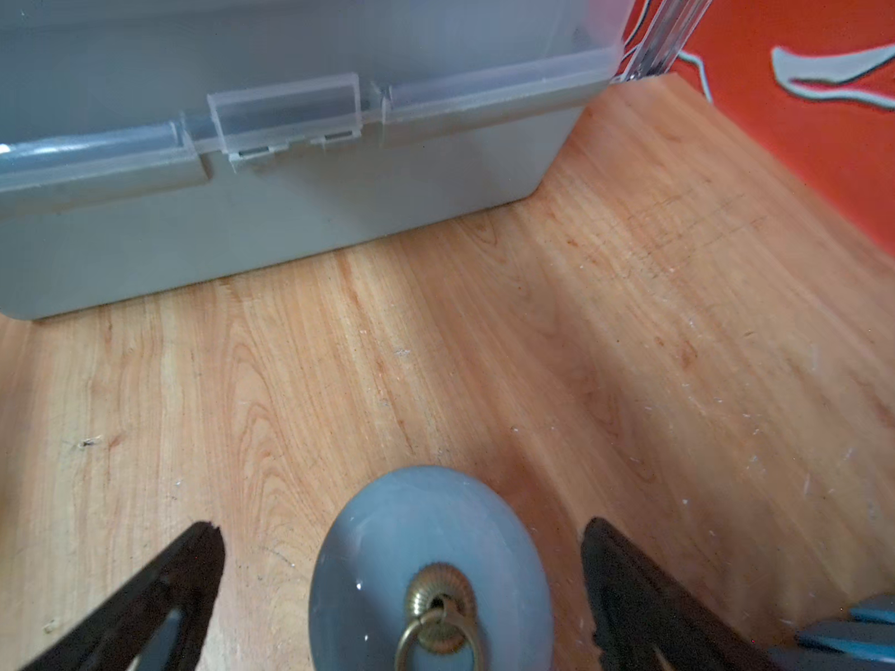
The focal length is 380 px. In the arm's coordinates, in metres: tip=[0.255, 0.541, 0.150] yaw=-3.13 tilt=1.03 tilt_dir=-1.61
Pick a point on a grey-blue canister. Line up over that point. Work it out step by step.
Grey-blue canister: pixel (430, 570)
Spot straight below the gripper: (395, 549)
Gap right in the image ≈ 0.010 m
Gap up in the image ≈ -0.005 m
Image right, in the arm's axes = (cos(yaw), sin(yaw)) = (cos(-3.13), sin(-3.13)) = (-1.000, -0.012)
Image up, in the arm's axes = (-sin(yaw), cos(yaw)) = (0.012, -1.000)
Move = gap right · image right + gap up · image up = 0.010 · (-1.000, -0.012) + (-0.005) · (0.012, -1.000) = (-0.010, 0.005) m
Goal = tip + move = (0.255, 0.541) + (-0.010, 0.005) = (0.245, 0.546) m
Distance to move = √((-0.010)² + 0.005²) = 0.011 m
Lined up already (within 0.02 m)? 0.011 < 0.02, so yes
